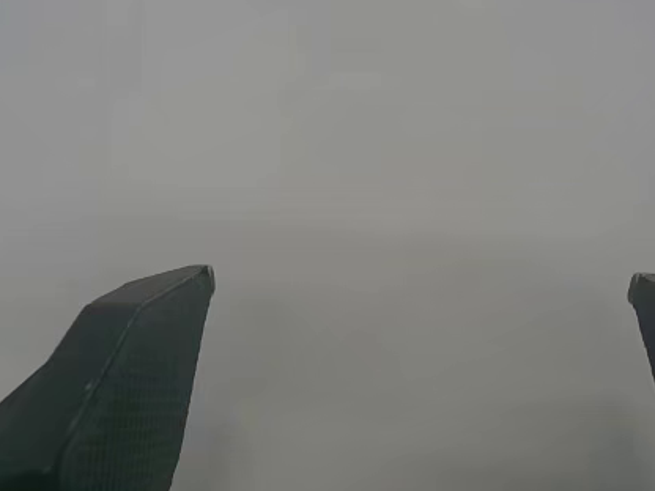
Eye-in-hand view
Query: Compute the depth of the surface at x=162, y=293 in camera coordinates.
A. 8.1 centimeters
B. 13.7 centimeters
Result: A. 8.1 centimeters
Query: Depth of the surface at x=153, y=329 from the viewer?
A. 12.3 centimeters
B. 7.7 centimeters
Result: B. 7.7 centimeters
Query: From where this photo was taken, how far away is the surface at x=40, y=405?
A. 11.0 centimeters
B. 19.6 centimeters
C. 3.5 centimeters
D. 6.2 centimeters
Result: D. 6.2 centimeters
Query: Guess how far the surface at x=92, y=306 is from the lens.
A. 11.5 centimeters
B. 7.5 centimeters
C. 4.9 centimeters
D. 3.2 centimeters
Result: B. 7.5 centimeters
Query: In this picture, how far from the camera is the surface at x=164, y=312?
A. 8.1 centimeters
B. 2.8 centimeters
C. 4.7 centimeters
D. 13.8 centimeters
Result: A. 8.1 centimeters
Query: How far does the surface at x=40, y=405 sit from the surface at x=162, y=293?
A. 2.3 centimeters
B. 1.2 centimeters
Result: A. 2.3 centimeters
